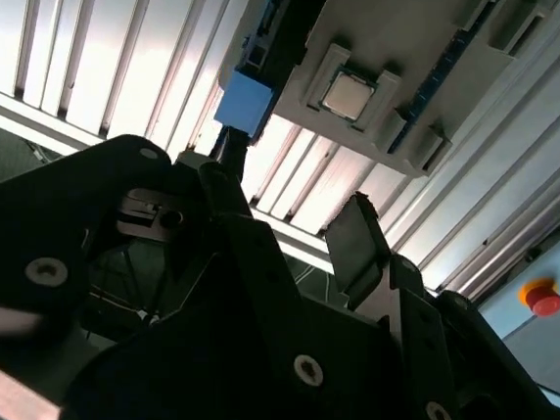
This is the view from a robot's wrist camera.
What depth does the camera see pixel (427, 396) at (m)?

0.072

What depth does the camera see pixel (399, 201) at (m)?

0.393

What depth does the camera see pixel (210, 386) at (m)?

0.062

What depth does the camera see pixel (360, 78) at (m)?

0.311

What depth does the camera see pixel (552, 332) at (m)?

0.437

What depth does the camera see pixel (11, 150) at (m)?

1.295

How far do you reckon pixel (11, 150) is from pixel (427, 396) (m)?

1.568

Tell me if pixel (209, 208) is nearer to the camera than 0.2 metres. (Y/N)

Y

